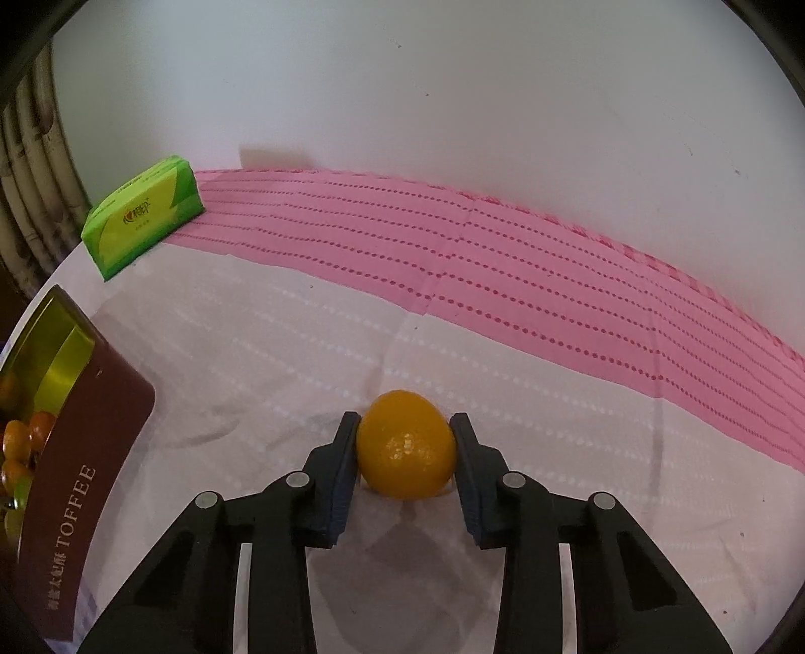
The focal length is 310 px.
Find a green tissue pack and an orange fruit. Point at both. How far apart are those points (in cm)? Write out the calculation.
Green tissue pack: at (160, 198), depth ≈ 20.1 cm
Orange fruit: at (403, 441), depth ≈ 9.6 cm
Difference across the image ≈ 28.5 cm
Depth difference = 20.1 − 9.6 = 10.5 cm
Straight-line distance = √(difference across the image² + depth difference²) = √(28.5² + 10.5²) = 30.4 cm
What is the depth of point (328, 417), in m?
0.130
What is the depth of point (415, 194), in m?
0.239
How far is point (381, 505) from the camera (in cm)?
10.8
